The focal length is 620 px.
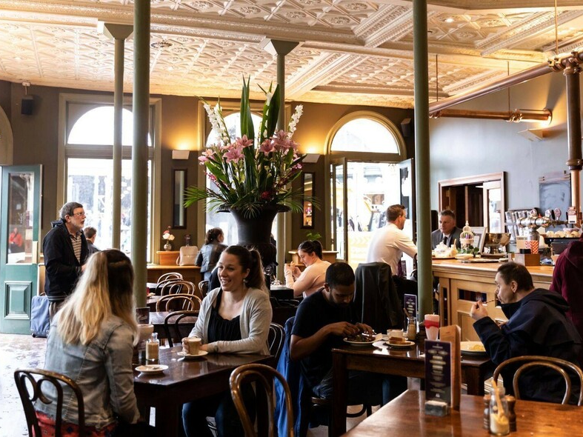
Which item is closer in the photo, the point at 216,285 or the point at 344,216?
the point at 216,285

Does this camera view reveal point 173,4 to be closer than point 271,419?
No

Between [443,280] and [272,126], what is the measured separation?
9.04 feet

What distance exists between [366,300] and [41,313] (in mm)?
5030

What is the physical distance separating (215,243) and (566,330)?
17.7 ft

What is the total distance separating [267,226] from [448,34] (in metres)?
5.46

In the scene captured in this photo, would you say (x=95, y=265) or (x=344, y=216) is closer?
(x=95, y=265)

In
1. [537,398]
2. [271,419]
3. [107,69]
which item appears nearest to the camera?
[271,419]

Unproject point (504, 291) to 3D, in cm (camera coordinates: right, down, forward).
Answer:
(111, 38, 320)

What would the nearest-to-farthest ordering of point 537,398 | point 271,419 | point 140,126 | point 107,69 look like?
point 271,419, point 537,398, point 140,126, point 107,69

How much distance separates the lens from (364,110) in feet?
41.0

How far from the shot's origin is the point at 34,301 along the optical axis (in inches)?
314

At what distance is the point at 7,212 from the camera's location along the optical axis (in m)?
10.1

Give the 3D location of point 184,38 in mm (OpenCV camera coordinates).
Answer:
(-1461, -2455, 8425)

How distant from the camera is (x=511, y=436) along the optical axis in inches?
76.6

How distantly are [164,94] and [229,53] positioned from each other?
249 cm

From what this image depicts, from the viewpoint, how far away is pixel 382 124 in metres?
12.7

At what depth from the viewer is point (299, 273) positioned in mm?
6406

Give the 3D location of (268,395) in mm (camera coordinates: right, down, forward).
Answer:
(-89, 683, 2385)

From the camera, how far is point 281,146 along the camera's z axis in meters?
4.01

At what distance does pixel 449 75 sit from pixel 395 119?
2.26 metres

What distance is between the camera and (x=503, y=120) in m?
9.89

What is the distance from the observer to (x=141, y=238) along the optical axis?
3.92 m
